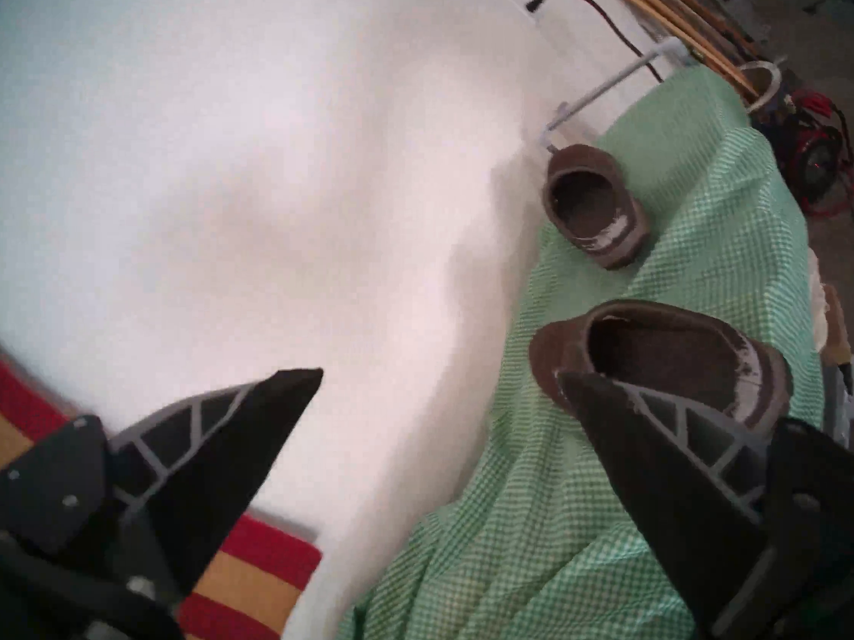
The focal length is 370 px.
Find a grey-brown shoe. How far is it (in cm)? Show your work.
Position in the image: (589, 203)
Edge pixels: (557, 228), (626, 188)
Apparent size = sqrt((626 - 557)^2 + (228 - 188)^2) = 80 px
Actual size ≈ 9.2 cm
Depth = focal length * actual size / apparent size = 370 * 9.2 / 80 = 42.5 cm
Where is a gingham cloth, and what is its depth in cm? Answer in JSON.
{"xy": [534, 565], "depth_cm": 24.2}
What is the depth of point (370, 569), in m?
0.364
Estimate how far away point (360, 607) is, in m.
0.324
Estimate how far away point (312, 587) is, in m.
0.330
